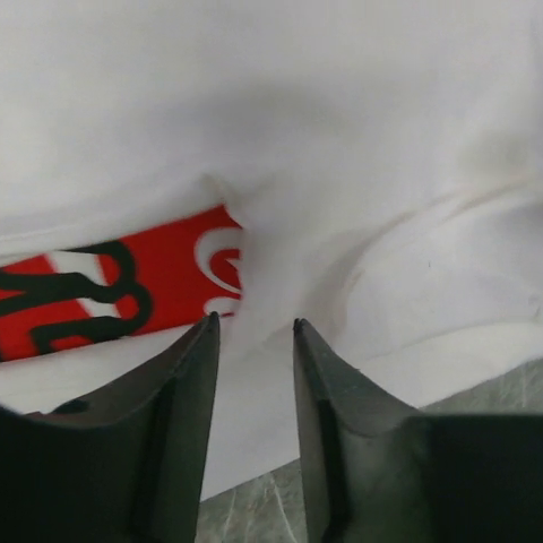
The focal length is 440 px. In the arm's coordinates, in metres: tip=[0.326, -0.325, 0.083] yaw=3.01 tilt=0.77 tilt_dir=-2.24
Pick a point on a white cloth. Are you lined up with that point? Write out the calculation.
White cloth: at (406, 155)
Spot straight below the gripper: (200, 282)
Gap right in the picture ≈ 0.112 m
Gap up in the picture ≈ 0.058 m
Picture right, in the arm's axes = (cos(yaw), sin(yaw)) = (cos(3.01), sin(3.01)) = (-0.991, 0.131)
Picture up, in the arm's axes = (-sin(yaw), cos(yaw)) = (-0.131, -0.991)
Move = gap right × picture right + gap up × picture up = 0.112 × (-0.991, 0.131) + 0.058 × (-0.131, -0.991) = (-0.119, -0.043) m
Goal = tip + move = (0.326, -0.325) + (-0.119, -0.043) = (0.207, -0.368) m
Length of the move = √((-0.119)² + (-0.043)²) = 0.127 m
Lined up (within 0.02 m)? 0.127 ≥ 0.02, so no
